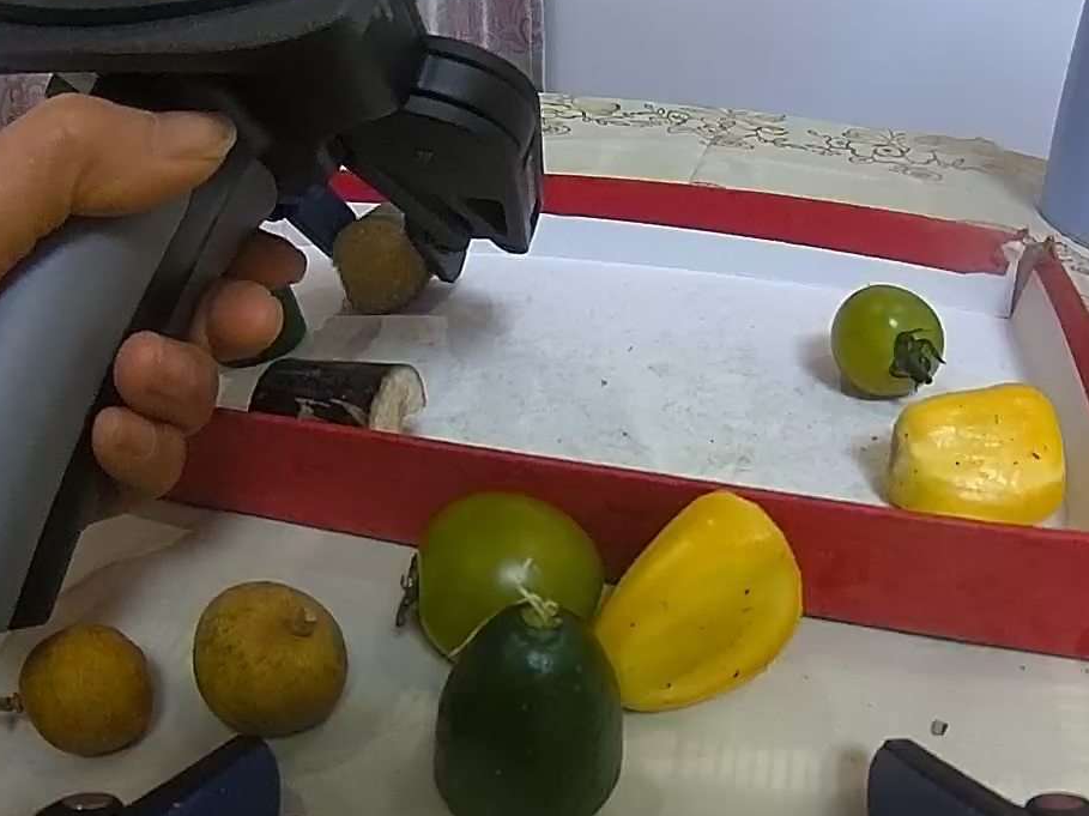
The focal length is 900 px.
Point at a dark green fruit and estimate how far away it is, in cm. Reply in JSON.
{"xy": [531, 705], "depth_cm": 12.8}
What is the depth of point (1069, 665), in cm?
17.2
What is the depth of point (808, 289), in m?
0.32
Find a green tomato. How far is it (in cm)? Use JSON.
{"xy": [884, 337], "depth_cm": 24.0}
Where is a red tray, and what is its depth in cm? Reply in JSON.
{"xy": [1051, 591], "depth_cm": 16.2}
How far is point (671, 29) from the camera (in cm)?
114.9
